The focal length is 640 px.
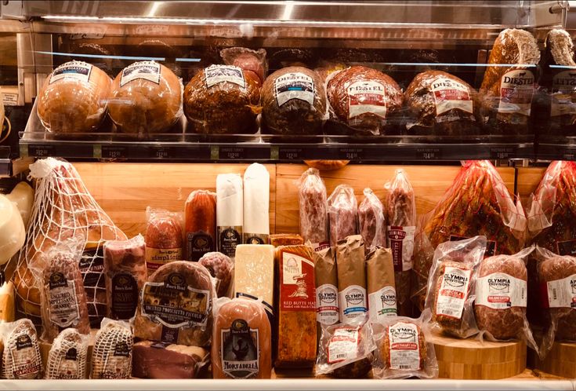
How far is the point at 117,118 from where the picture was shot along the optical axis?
2.05 metres

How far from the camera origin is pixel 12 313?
2316 millimetres

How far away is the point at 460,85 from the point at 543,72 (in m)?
0.29

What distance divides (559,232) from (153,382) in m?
1.60

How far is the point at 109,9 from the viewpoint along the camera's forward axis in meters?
2.08

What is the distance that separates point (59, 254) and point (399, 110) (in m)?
1.22

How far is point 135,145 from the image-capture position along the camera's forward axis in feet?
6.64

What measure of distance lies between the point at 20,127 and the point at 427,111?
56.5 inches

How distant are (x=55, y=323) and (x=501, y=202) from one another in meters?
1.68

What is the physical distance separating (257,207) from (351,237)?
40 cm

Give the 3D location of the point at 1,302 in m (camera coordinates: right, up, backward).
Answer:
(-1.00, -0.37, -2.24)

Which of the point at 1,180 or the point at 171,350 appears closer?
the point at 171,350

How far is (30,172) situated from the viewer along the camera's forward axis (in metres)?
2.44

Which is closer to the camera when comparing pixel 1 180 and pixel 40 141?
pixel 40 141

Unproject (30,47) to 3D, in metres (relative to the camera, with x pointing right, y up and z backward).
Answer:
(-0.90, 0.52, -2.25)

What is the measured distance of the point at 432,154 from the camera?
6.77 feet

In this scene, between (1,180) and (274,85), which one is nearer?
(274,85)

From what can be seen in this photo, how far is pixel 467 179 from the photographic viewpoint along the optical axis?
100 inches

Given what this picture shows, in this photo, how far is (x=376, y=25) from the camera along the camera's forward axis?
7.42 ft

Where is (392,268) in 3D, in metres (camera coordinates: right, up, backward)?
(0.37, -0.26, -2.32)

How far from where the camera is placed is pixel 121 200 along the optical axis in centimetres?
272
